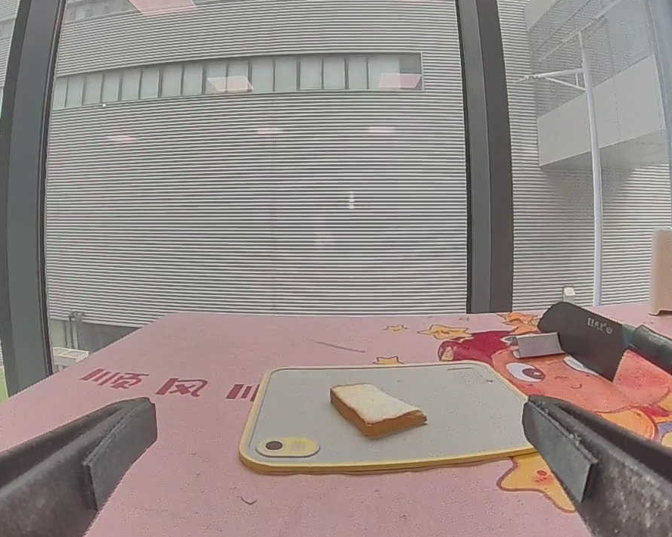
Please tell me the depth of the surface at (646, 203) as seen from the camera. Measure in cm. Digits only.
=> 103
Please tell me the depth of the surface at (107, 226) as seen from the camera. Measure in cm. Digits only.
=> 114
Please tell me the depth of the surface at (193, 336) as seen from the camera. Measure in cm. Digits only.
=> 59
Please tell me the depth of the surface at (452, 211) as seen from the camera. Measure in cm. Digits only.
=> 109
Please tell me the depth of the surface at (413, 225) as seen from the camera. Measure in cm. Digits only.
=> 110
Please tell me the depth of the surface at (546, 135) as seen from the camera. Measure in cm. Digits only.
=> 103
